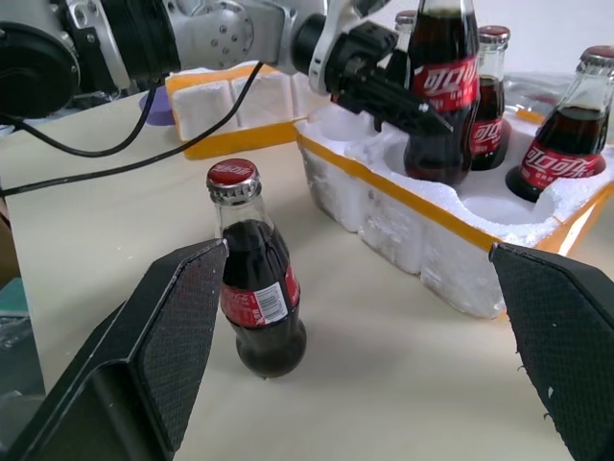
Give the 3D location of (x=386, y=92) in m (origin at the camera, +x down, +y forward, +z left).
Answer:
(-0.102, 0.276, -0.062)

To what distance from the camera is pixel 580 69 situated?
271 mm

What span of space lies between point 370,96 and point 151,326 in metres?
0.261

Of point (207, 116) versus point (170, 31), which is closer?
point (170, 31)

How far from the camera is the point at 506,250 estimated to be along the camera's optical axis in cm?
9.6

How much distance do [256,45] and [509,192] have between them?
0.807 feet

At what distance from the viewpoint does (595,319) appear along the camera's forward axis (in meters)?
0.064

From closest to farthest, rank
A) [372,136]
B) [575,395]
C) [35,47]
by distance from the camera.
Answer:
[575,395] < [35,47] < [372,136]

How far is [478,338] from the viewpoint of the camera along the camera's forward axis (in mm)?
305

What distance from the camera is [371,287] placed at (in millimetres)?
353

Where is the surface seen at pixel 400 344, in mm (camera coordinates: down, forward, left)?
(93, 309, -81)

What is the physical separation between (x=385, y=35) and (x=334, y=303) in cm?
22.4

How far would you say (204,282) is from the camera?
8.7 centimetres

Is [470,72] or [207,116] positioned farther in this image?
[207,116]

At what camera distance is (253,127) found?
20.66 inches

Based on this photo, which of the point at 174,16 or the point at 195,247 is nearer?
the point at 195,247

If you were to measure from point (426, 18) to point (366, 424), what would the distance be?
0.284 m

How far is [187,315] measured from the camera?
0.245 feet

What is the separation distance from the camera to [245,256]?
221 mm

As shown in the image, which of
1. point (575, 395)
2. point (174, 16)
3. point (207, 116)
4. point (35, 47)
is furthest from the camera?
point (207, 116)

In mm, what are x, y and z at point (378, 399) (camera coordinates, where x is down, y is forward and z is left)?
(125, 278, -57)

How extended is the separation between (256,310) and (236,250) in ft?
0.147

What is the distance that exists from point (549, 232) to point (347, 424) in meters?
0.190
